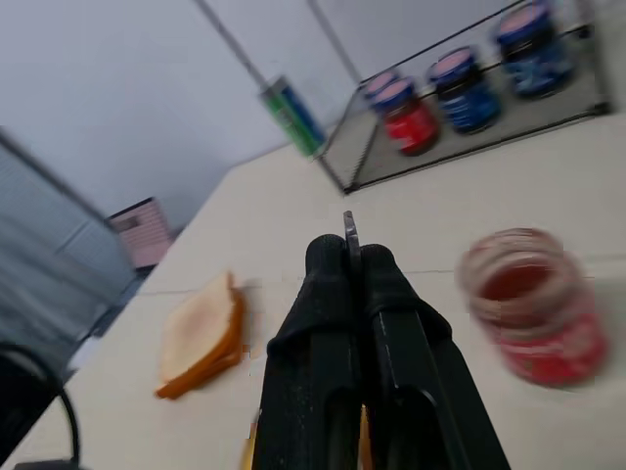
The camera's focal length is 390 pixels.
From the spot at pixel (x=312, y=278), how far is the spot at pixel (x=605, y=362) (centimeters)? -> 22.8 cm
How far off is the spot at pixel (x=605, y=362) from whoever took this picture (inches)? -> 8.5 in
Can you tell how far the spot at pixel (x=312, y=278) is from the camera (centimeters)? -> 7.5 cm
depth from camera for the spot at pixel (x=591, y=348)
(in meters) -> 0.199 m
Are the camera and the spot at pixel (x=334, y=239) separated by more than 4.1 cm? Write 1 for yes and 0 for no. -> 1
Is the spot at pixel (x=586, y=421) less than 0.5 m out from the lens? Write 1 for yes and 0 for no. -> 1
